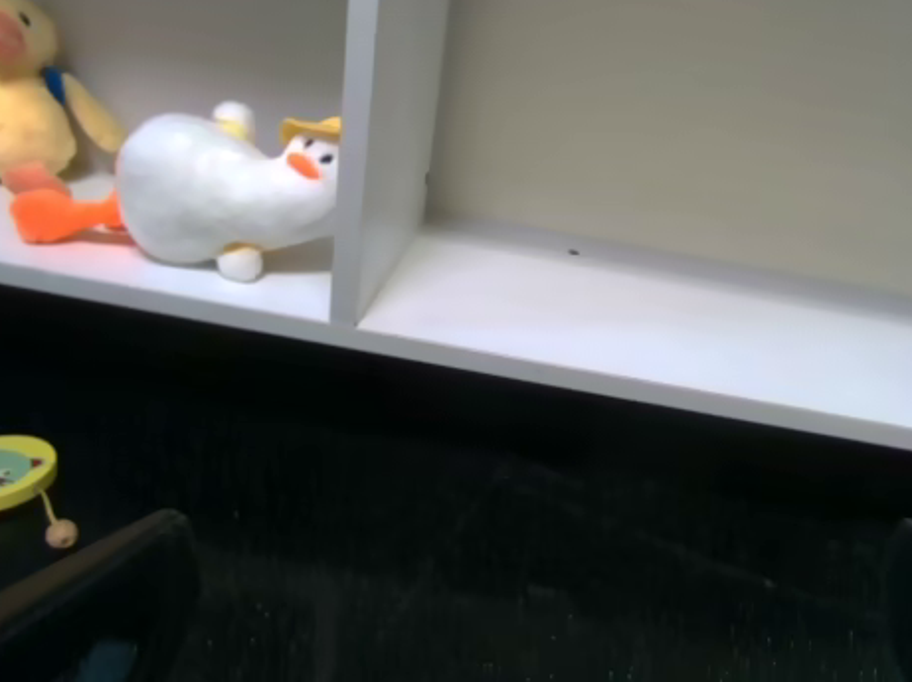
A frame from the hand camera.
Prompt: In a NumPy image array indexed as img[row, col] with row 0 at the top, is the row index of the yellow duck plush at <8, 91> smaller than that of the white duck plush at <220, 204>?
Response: yes

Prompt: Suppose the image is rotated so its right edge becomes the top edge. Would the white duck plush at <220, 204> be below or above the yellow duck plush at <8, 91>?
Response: above

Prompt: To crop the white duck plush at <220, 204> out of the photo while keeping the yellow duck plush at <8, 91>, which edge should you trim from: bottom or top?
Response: bottom

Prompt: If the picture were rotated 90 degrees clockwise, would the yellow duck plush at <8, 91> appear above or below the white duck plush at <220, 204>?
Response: above

